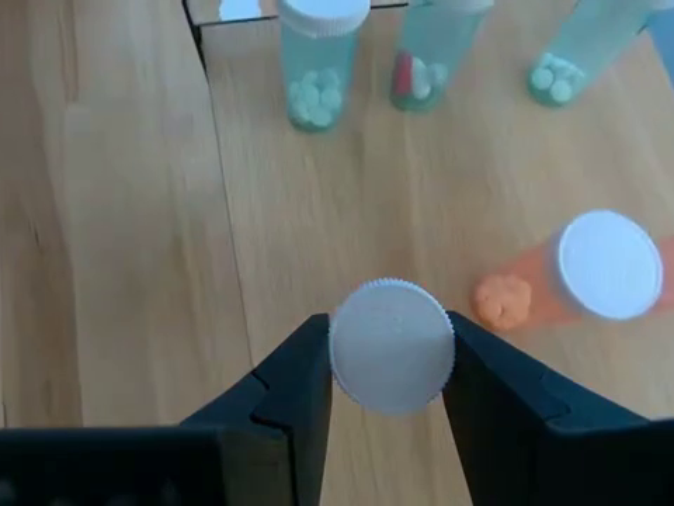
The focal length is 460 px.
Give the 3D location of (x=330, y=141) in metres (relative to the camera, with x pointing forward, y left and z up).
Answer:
(0.174, 0.002, 0.043)

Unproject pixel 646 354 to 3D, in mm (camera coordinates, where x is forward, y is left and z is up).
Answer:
(163, -113, -37)

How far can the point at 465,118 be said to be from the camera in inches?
7.17

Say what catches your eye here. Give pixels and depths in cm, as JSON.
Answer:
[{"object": "white-capped bottle", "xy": [392, 346], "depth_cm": 9.2}]

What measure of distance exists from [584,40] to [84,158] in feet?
1.010

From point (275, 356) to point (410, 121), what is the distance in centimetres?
12.7

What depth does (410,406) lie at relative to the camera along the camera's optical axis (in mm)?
91

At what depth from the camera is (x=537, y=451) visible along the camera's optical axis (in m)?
0.060

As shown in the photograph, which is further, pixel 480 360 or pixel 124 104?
pixel 124 104

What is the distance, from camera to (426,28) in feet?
0.477

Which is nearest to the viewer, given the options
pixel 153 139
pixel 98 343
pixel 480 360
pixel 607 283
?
pixel 480 360

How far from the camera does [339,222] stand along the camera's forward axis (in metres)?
0.166

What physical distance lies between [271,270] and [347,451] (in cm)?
6.5

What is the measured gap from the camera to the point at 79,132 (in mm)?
322

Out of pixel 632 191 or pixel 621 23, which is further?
pixel 632 191

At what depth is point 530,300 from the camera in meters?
0.128

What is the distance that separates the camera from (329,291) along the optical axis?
15.9 cm

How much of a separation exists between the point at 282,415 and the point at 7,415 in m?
0.294
